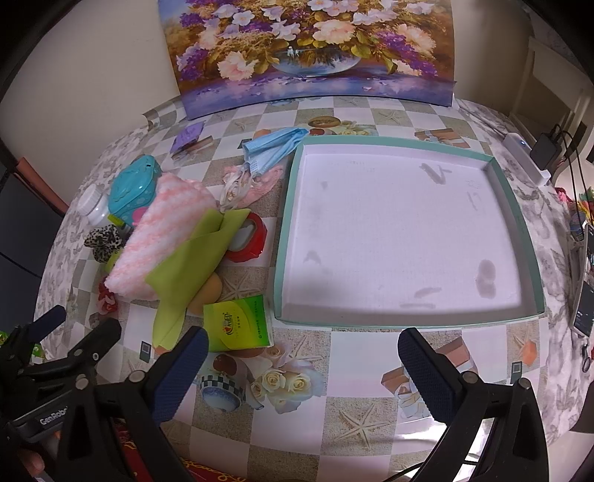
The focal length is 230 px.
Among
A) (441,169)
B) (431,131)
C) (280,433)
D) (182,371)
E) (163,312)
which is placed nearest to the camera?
(182,371)

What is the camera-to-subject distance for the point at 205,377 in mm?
197

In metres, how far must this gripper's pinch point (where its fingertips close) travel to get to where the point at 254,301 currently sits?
0.082

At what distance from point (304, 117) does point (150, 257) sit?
325mm

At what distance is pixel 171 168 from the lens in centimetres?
34.7

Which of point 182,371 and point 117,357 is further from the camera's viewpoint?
point 117,357

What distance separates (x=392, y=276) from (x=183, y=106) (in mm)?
552

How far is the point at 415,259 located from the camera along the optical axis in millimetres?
211

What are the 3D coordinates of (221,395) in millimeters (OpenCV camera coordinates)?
(-79, 133, 188)

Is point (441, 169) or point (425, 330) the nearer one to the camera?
point (425, 330)

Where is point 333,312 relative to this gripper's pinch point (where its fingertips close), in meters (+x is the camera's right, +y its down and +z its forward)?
(0.028, 0.011, 0.076)

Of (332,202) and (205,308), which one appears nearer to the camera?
(205,308)

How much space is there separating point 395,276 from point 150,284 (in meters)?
0.261

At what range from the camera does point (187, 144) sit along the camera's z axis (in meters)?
0.369

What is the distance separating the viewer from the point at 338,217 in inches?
9.58

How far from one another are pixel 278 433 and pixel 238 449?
0.049m

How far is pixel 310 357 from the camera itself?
0.194 m

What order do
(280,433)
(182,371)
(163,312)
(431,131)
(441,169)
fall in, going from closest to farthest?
(182,371), (280,433), (163,312), (441,169), (431,131)

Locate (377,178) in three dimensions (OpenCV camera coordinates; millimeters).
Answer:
(94, -102, 258)

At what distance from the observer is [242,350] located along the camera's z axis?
0.671 ft

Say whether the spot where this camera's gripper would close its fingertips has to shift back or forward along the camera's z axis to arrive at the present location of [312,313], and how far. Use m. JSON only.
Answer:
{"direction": "forward", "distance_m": 0.078}

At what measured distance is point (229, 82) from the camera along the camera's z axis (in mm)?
349

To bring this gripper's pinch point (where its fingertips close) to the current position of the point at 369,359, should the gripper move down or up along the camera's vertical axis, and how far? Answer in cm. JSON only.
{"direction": "down", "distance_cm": 5.1}

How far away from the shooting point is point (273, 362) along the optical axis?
0.196 metres

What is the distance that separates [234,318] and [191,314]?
7.0cm

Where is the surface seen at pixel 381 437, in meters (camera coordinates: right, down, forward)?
(0.073, 0.160, 0.151)

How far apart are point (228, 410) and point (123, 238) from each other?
1.024 ft
